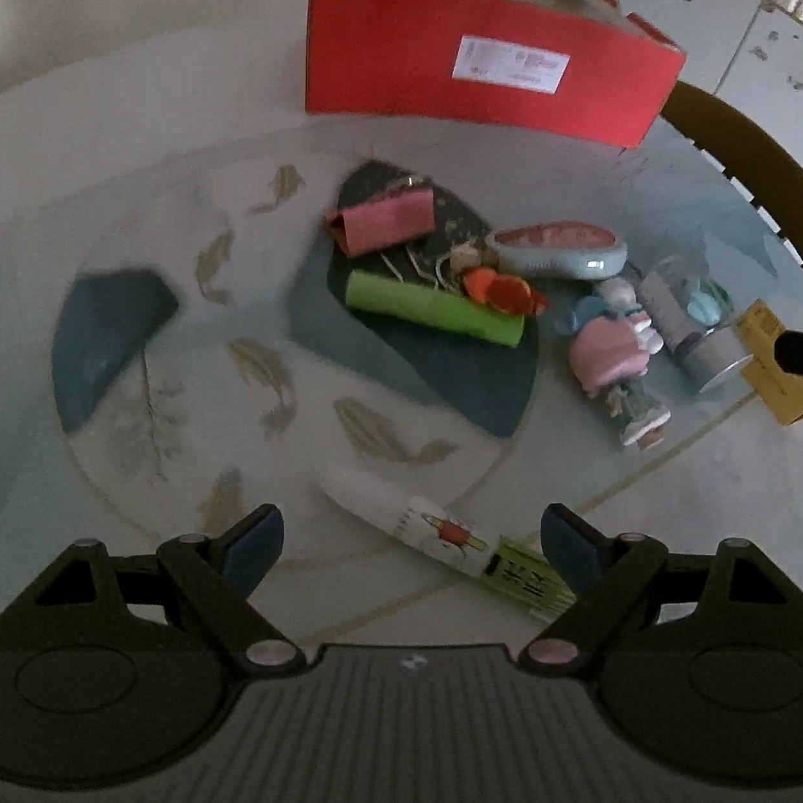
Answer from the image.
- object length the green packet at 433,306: 7.8 centimetres
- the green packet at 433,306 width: 1.7 centimetres
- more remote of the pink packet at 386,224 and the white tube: The pink packet
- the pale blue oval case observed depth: 21.4 centimetres
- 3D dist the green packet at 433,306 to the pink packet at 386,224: 5.1 centimetres
